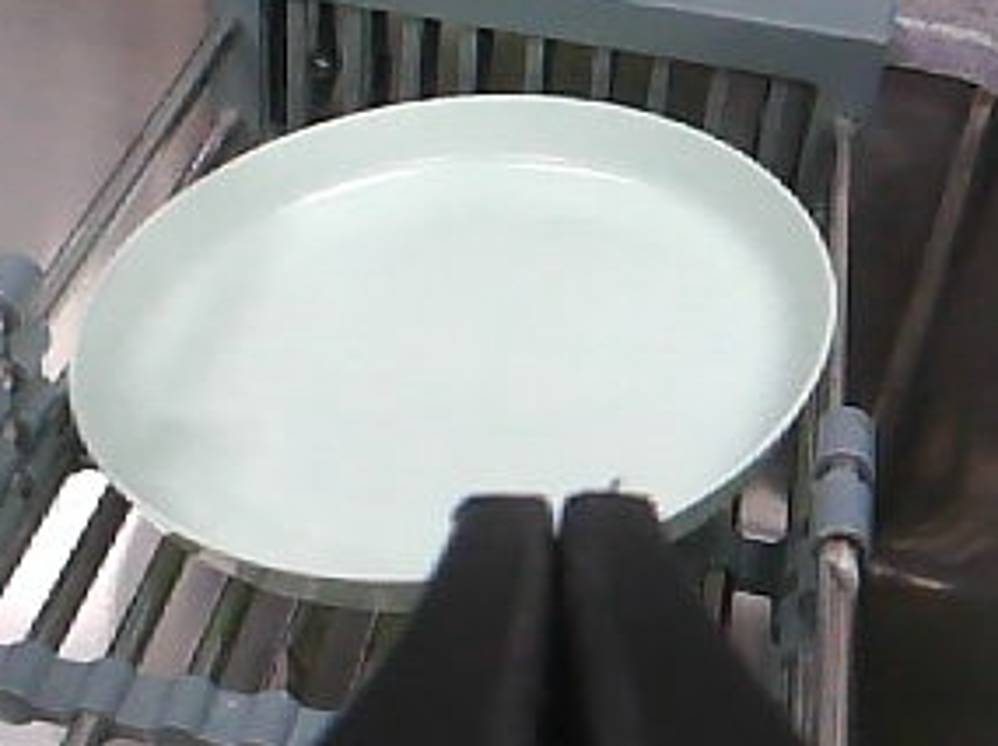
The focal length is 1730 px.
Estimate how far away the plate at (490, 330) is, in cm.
40.8
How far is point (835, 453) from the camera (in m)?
0.35
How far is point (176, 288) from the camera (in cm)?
44.4
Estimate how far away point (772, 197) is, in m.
0.44
